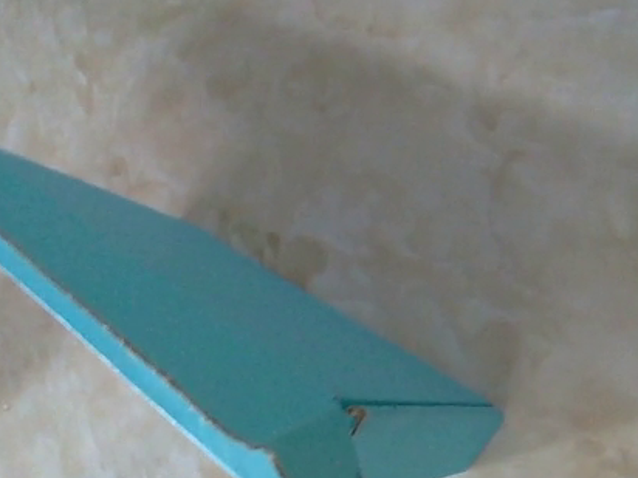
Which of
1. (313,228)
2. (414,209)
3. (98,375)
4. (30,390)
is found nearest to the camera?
(414,209)

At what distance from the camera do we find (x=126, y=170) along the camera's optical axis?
1.228 feet

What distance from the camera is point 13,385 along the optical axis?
1.281ft

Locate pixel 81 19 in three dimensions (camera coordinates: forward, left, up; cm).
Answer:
(43.1, 16.3, 15.0)

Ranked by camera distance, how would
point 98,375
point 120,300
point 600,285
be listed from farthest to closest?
point 98,375, point 600,285, point 120,300

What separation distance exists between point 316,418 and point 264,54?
255 mm

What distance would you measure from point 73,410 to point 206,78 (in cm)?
21.0

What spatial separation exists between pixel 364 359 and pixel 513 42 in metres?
0.154

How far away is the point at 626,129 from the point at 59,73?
0.364m

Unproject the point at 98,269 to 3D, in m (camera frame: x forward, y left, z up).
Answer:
(0.164, 0.059, -0.008)

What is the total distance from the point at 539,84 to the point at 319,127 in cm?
10.5

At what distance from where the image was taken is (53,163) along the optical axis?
1.363 ft

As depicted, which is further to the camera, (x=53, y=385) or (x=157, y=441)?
(x=53, y=385)

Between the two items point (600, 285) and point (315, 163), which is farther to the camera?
point (315, 163)

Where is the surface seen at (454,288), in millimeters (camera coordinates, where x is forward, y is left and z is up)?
(252, -56, -21)

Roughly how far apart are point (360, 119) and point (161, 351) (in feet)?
0.628

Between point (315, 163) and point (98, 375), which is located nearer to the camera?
point (315, 163)

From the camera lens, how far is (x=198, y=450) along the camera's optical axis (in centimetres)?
30.3

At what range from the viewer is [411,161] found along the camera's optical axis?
275 millimetres

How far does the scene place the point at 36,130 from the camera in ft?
1.420

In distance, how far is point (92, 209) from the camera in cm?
22.2

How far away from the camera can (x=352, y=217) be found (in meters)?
0.285

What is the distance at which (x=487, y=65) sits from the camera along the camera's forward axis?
26.6 centimetres
